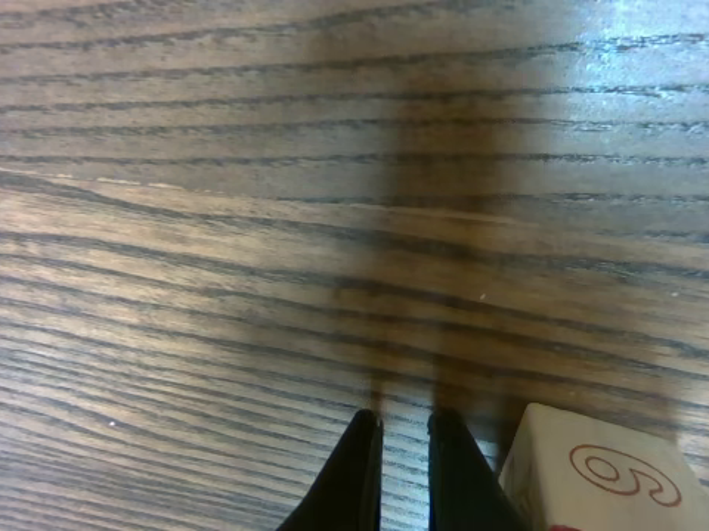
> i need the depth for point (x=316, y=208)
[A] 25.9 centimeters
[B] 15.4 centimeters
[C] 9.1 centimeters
C
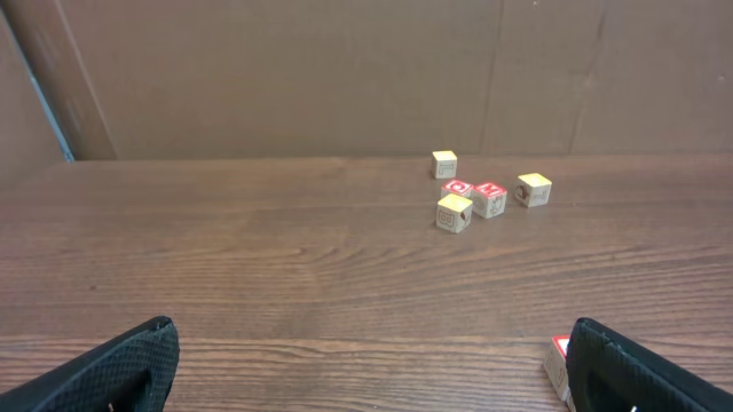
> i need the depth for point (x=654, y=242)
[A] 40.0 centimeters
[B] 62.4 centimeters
A
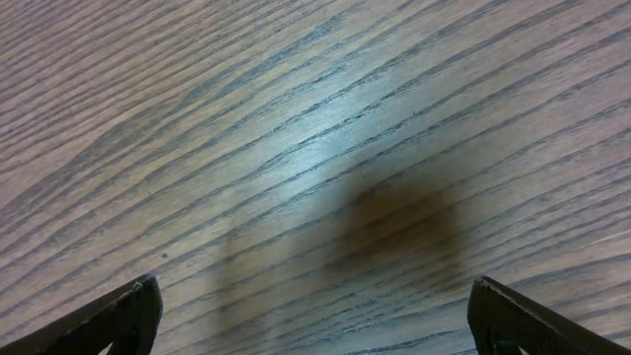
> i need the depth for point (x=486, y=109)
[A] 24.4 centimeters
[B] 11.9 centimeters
B
